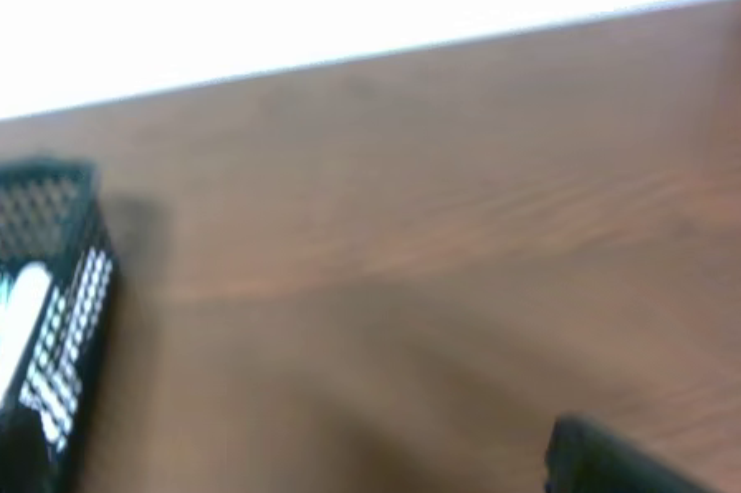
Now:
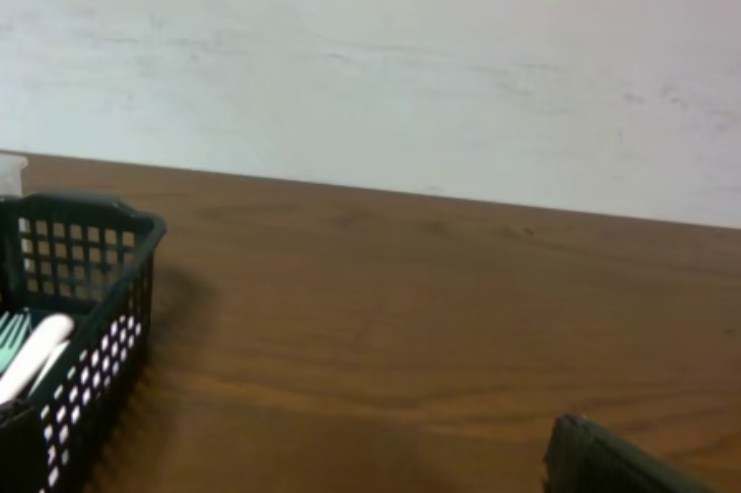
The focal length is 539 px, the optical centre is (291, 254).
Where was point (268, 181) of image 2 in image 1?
[193, 87]
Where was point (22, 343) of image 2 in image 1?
[12, 305]
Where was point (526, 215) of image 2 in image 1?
[445, 53]
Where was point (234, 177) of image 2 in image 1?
[159, 93]
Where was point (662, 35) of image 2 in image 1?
out of view
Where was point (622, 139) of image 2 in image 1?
out of view
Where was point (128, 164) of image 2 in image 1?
[54, 109]
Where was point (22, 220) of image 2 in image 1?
out of view
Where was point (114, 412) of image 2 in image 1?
[109, 339]
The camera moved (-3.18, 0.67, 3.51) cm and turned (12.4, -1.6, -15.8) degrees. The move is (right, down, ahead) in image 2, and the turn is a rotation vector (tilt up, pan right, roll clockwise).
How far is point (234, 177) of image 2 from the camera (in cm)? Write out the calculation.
Same point in image 1: (159, 93)
Lens distortion: small
Corrected for the turn = (159, 93) rotated by (-12.4, 1.6, 15.8) degrees = (211, 187)
Disparity in x = 211 - 234 = -23 px
Pixels from centre = 211 - 291 = -80 px
Depth = (focal length * move right - pixels from centre * move ahead) / disparity = (539 * (-3.18) - (-80) * 3.51) / (-23) = (-1714.02 - (-280.8)) / (-23) = -1433.22 / (-23) = 62.3 cm
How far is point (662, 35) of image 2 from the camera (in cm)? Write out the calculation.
Same point in image 1: out of view, so can't triangulate
Estimated depth ~ 49.4 cm
